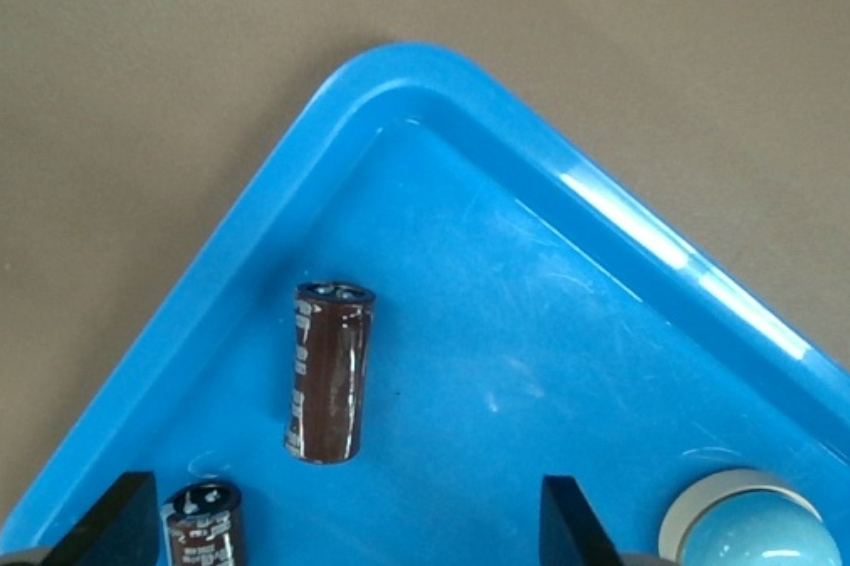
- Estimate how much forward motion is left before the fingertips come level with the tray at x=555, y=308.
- about 9.3cm
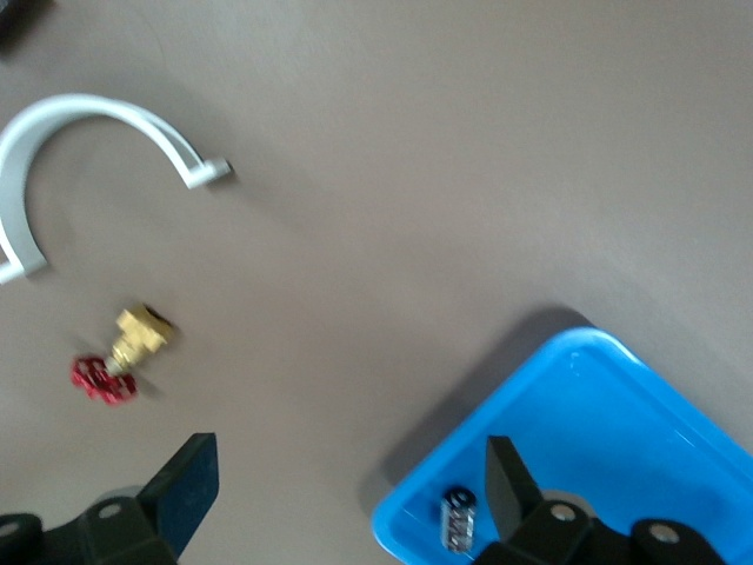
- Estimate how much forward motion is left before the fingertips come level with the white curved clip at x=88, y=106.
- about 15.9cm
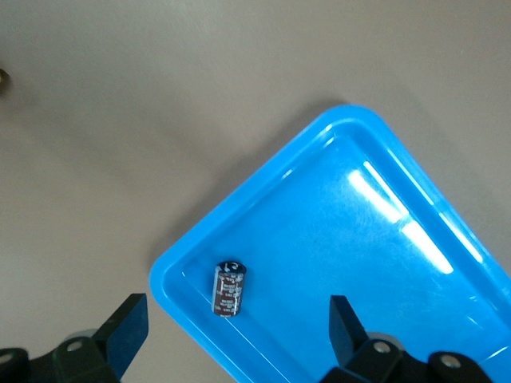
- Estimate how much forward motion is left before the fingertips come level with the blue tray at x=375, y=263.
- about 14.0cm
